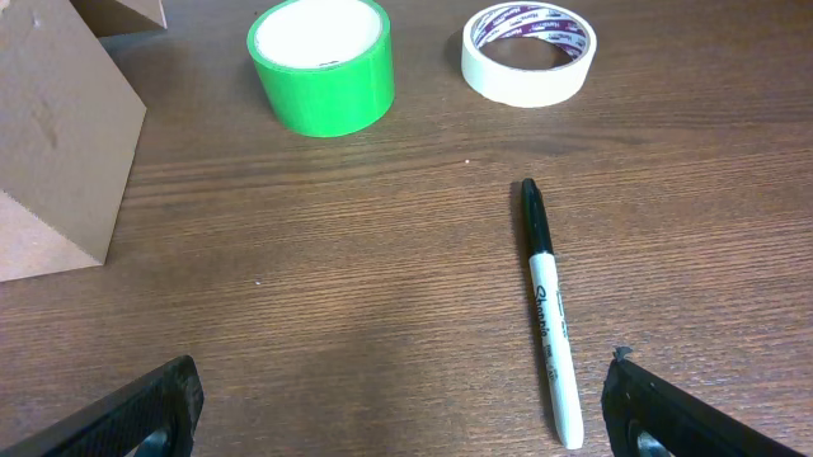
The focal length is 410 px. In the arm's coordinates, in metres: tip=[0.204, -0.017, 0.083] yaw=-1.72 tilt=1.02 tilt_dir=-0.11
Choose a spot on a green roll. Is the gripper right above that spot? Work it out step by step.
Green roll: at (320, 46)
Where the gripper would land: (414, 435)
Offset right in the image ~ -0.065 m
Offset up in the image ~ 0.247 m
Image right, in the arm's axes = (cos(yaw), sin(yaw)) = (cos(-1.72), sin(-1.72)) = (-0.149, -0.989)
Image up, in the arm's axes = (-sin(yaw), cos(yaw)) = (0.989, -0.149)
Move = offset right * image right + offset up * image up = -0.065 * (-0.149, -0.989) + 0.247 * (0.989, -0.149) = (0.254, 0.027) m
Target = tip + move = (0.204, -0.017) + (0.254, 0.027) = (0.458, 0.010) m
Distance to move = sqrt(0.254**2 + 0.027**2) = 0.255 m
Lined up (within 0.02 m)? 0.255 >= 0.02, so no
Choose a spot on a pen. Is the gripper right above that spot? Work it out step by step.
Pen: at (543, 264)
Where the gripper would land: (414, 435)
Offset right in the image ~ 0.065 m
Offset up in the image ~ 0.074 m
Image right, in the arm's axes = (cos(yaw), sin(yaw)) = (cos(-1.72), sin(-1.72)) = (-0.149, -0.989)
Image up, in the arm's axes = (-sin(yaw), cos(yaw)) = (0.989, -0.149)
Move = offset right * image right + offset up * image up = 0.065 * (-0.149, -0.989) + 0.074 * (0.989, -0.149) = (0.064, -0.075) m
Target = tip + move = (0.204, -0.017) + (0.064, -0.075) = (0.268, -0.092) m
Distance to move = sqrt(0.064**2 + (-0.075)**2) = 0.099 m
Lined up (within 0.02 m)? 0.099 >= 0.02, so no
